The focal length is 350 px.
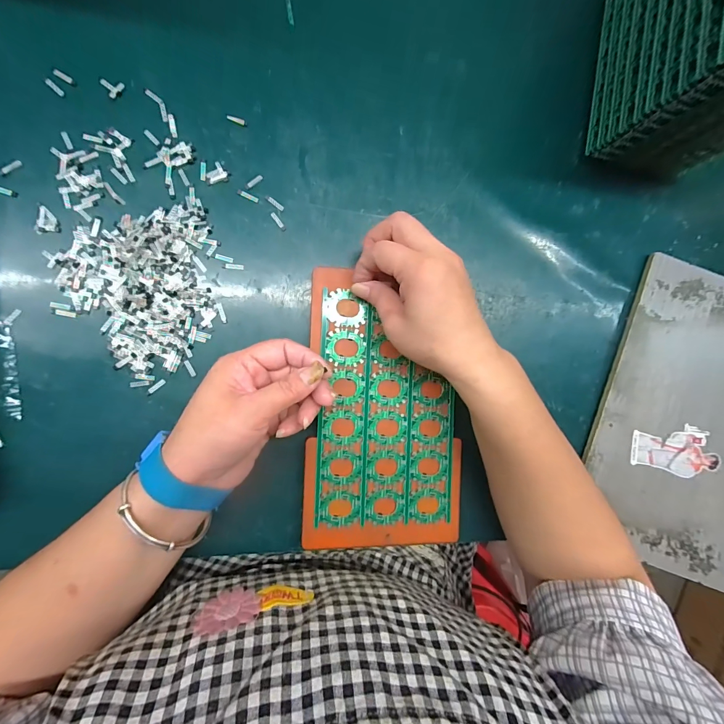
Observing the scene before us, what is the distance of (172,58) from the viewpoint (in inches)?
11.46

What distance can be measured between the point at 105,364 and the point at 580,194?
0.46 meters

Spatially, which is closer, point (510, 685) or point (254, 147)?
point (510, 685)

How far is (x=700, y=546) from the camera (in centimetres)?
34.4

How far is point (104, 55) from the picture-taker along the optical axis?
28.1cm

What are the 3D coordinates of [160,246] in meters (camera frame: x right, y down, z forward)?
(-0.164, -0.094, 0.283)

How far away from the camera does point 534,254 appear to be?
1.126 ft

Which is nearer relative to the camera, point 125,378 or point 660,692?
point 660,692

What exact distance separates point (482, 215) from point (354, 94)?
157 mm

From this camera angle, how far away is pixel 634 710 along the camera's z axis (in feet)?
0.64

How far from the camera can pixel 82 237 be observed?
278 mm

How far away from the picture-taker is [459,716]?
16.7 cm

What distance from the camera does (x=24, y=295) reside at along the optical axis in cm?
27.3

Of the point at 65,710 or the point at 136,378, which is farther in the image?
the point at 136,378

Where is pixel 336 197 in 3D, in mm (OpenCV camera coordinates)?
(-23, -148, 313)

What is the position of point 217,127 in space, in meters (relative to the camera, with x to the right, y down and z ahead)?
(-0.122, -0.199, 0.296)

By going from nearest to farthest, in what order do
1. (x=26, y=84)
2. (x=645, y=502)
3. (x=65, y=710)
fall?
(x=65, y=710), (x=26, y=84), (x=645, y=502)

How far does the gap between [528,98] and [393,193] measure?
164 mm

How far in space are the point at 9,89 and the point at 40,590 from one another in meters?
0.37

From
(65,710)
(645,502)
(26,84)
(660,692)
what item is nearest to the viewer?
(65,710)

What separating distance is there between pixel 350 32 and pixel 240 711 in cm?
46.9

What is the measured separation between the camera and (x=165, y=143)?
28.8 centimetres

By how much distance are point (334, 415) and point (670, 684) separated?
0.26 meters
